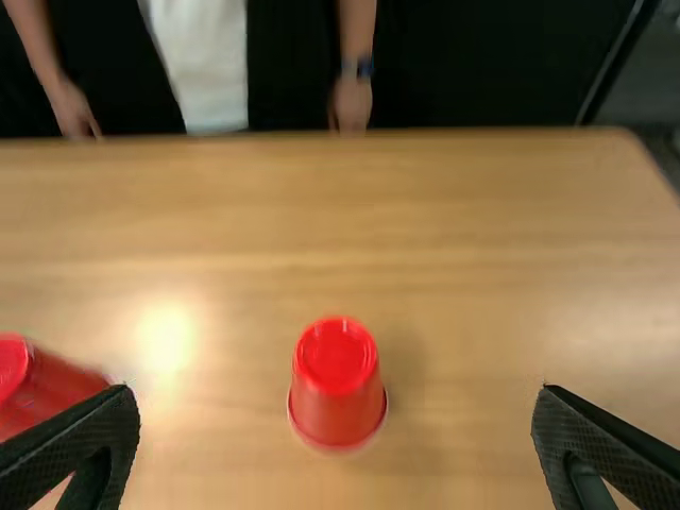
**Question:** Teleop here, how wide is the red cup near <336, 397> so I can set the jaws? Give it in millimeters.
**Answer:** It measures about 70 mm.

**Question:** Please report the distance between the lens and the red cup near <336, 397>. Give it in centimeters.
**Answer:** That's 29.5 cm.

